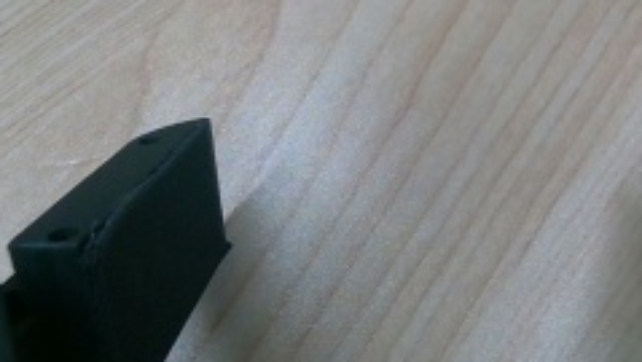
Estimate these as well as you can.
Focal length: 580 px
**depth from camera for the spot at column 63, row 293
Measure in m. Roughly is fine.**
0.07

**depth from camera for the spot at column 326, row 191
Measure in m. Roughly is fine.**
0.11

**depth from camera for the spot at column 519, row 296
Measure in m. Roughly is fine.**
0.10

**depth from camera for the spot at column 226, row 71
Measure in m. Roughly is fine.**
0.12

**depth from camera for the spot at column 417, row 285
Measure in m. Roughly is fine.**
0.10

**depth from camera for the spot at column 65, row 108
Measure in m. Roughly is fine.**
0.12

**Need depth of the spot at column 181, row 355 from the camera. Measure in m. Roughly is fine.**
0.11

